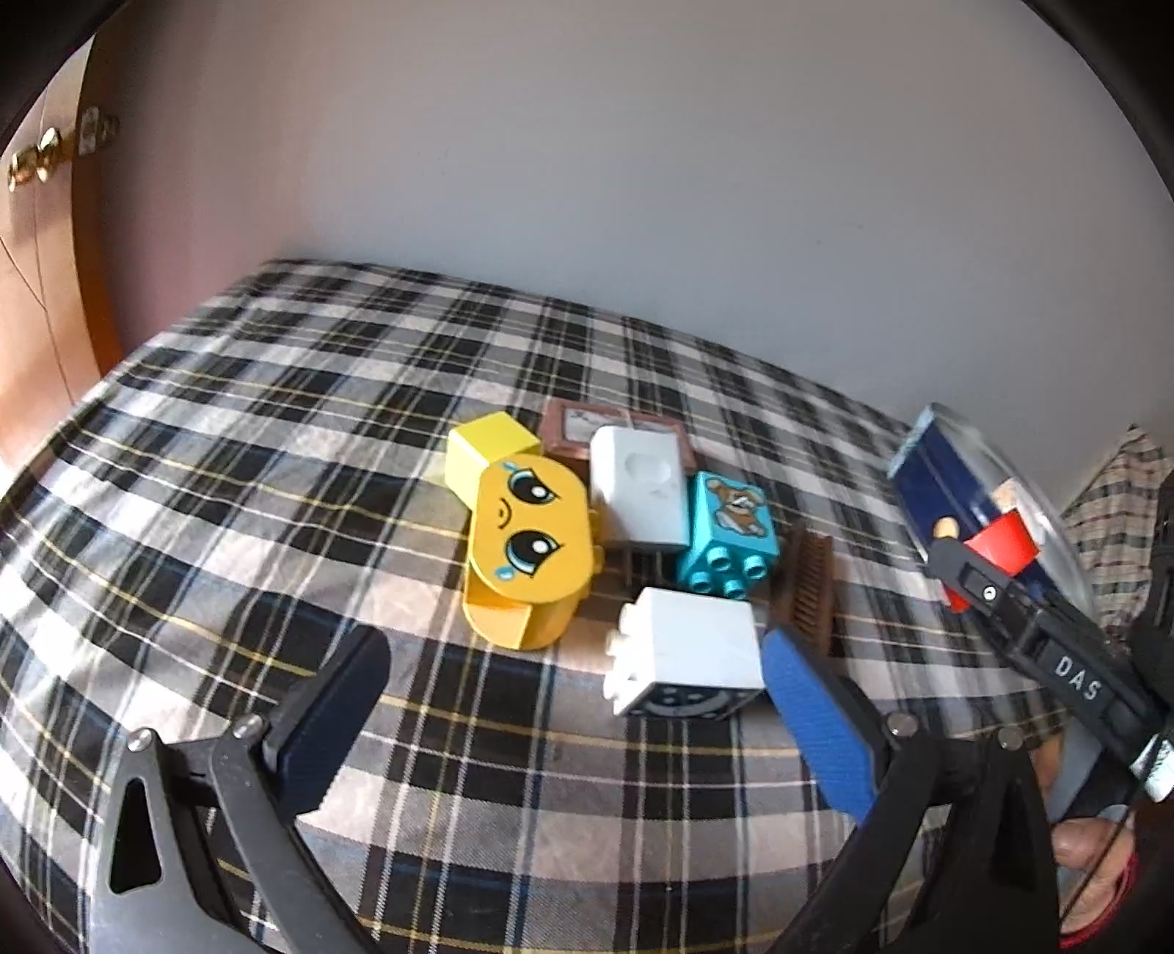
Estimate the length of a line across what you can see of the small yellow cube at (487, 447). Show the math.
True size ~ 3.8 cm
Opposite edges: (445, 482), (518, 423)
Size in pixels = sqrt((518 - 445)**2 + (482 - 423)**2) = 94 px
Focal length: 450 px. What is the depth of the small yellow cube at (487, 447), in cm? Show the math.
Depth = focal length * true size / size in pixels = 450 * 3.8 / 94 = 18.2 cm
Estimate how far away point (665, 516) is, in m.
0.170
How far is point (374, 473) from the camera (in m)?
0.180
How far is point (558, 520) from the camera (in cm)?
14.5
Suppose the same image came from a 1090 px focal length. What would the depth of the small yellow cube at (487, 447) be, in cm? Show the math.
Depth = focal length * true size / size in pixels = 1090 * 3.8 / 94 = 44.1 cm
